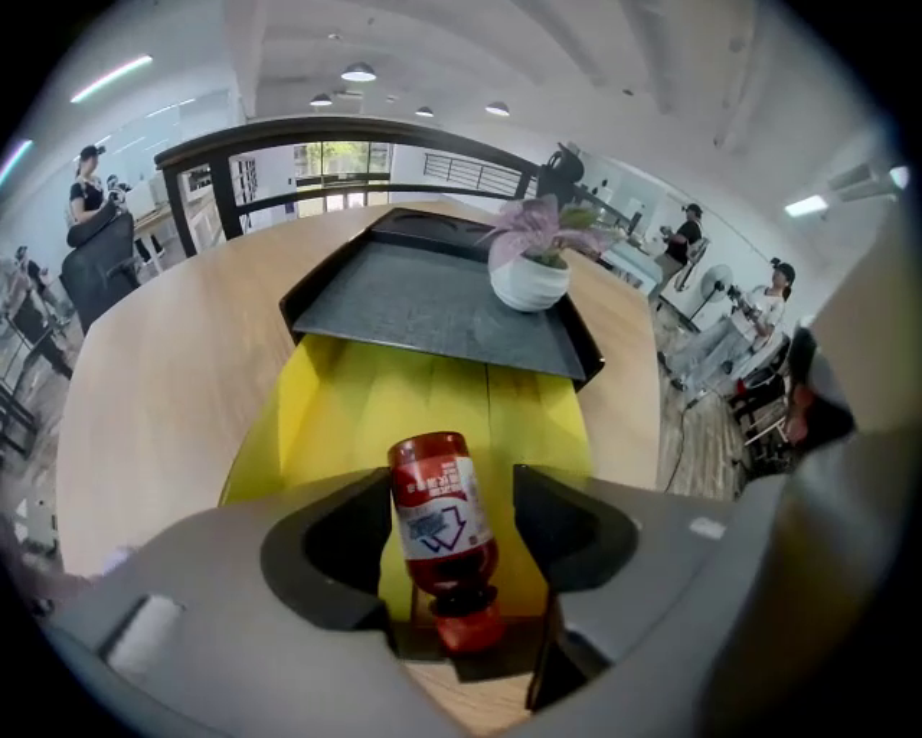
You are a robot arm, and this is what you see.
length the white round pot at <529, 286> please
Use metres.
About 0.060 metres.
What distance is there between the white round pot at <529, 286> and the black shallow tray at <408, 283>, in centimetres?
Just about 9.9 centimetres.
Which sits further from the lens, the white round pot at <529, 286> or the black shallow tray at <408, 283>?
The farther one is the black shallow tray.
